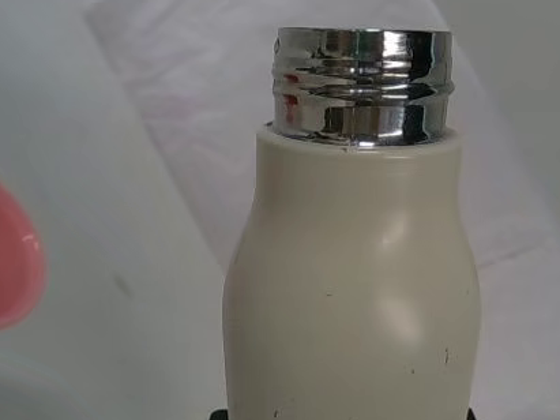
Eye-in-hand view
Query: How much distance lies between the spot at pixel (48, 18) and the thermos located at (349, 325), point to point? It may not be in the frame, in which case answer "none".
Result: 19.2 inches
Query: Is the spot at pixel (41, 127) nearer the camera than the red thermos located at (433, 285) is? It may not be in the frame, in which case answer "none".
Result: none
Query: Checking: how far is the spot at pixel (89, 23) from my camera right now?
Result: 22.8 inches
